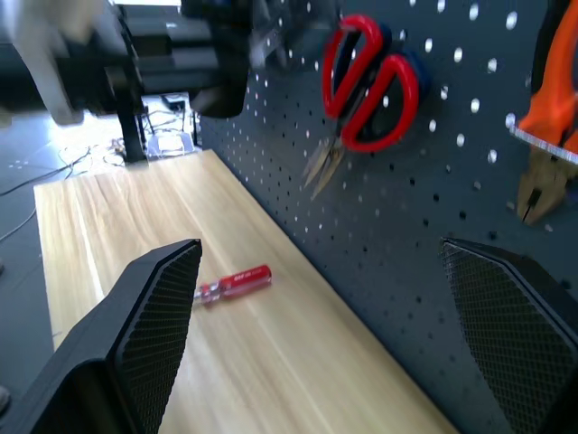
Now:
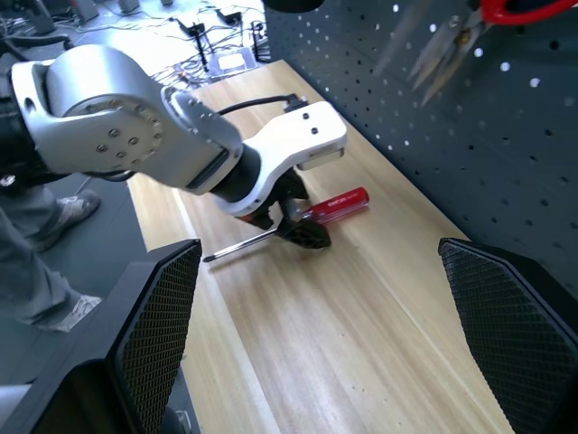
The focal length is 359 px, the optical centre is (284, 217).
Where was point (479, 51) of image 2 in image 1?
[349, 164]
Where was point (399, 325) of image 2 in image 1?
[287, 389]
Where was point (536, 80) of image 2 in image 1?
[384, 190]
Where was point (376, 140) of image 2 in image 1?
[284, 225]
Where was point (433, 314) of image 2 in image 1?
[317, 379]
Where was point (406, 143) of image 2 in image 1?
[306, 229]
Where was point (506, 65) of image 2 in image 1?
[366, 176]
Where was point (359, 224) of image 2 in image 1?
[261, 298]
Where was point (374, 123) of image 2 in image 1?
[282, 211]
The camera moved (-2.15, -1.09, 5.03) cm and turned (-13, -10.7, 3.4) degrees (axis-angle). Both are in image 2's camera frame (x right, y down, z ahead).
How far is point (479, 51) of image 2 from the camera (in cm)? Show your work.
In image 1: (349, 164)
Lens distortion: small
Corrected for the turn = (349, 164) rotated by (13, 10.7, -3.4) degrees = (422, 64)
Parallax in x = 422 - 479 = -57 px
Pixels from centre = 422 - 284 = 138 px
Depth = (focal length · move right - pixels from centre · move ahead) / parallax = (359 · (-2.15) - 138 · 5.03) / (-57) = (-771.85 - 694.14) / (-57) = -1465.99 / (-57) = 25.7 cm
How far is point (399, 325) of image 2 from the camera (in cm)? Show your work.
In image 1: (287, 389)
Lens distortion: small
Corrected for the turn = (287, 389) rotated by (13, 10.7, -3.4) degrees = (360, 297)
Parallax in x = 360 - 399 = -39 px
Pixels from centre = 360 - 284 = 76 px
Depth = (focal length · move right - pixels from centre · move ahead) / parallax = (359 · (-2.15) - 76 · 5.03) / (-39) = (-771.85 - 382.28) / (-39) = -1154.13 / (-39) = 29.6 cm
